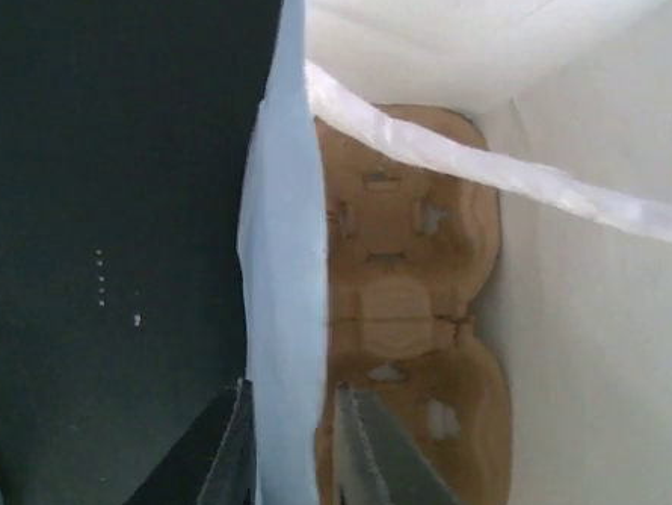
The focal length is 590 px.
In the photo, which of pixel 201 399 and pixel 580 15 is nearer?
pixel 580 15

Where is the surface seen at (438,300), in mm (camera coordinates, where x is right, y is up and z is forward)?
(49, -23, 294)

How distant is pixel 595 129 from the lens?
22.3 cm

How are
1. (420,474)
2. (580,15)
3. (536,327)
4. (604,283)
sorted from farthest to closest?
1. (536,327)
2. (604,283)
3. (580,15)
4. (420,474)

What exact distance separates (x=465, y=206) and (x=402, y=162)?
4.6 cm

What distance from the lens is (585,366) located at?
0.238 metres

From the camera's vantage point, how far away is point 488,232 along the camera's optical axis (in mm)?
287

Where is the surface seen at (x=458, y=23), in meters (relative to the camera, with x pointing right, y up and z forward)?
(0.043, 0.081, 0.208)

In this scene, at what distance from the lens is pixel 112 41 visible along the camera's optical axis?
31.9cm

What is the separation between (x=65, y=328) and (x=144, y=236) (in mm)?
62

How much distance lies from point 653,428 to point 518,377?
7.6 cm

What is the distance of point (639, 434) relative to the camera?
0.696 feet

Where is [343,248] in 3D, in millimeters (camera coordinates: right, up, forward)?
(4, 2, 329)

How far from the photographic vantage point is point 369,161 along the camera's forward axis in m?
0.323

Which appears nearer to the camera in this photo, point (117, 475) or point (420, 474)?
point (420, 474)

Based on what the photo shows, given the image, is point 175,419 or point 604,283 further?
point 175,419

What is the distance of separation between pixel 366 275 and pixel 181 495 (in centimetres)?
25.4

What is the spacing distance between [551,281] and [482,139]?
0.078 metres

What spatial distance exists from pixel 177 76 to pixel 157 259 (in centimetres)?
10.4

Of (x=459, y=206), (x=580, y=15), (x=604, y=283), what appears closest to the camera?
(x=580, y=15)

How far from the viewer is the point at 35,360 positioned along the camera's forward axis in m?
0.295

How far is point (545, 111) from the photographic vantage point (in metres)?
0.248

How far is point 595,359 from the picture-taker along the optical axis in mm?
231
